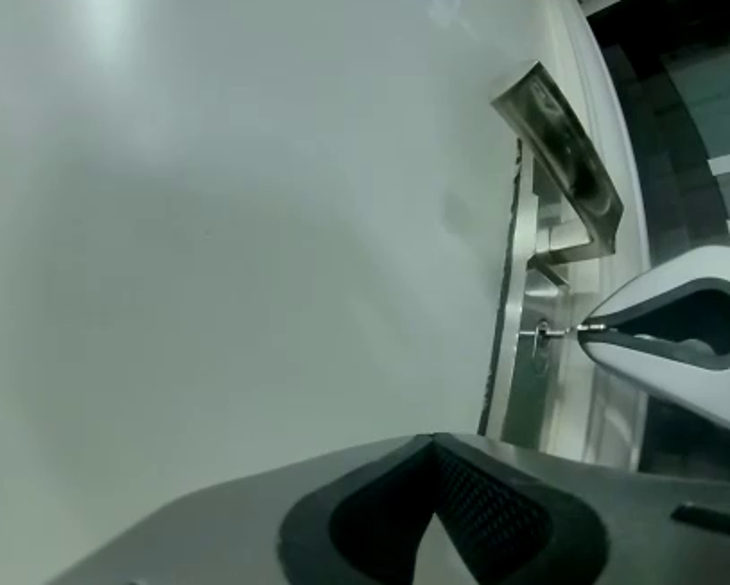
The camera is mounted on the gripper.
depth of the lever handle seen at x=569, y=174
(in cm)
approx. 9.7 cm
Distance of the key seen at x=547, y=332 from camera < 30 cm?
yes
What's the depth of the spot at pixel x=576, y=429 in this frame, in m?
approx. 0.144 m
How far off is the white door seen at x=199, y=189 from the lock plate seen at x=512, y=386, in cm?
approx. 17.0 cm
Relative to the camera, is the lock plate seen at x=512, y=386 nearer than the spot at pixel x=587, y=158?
no
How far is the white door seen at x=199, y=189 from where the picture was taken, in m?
approx. 0.087 m
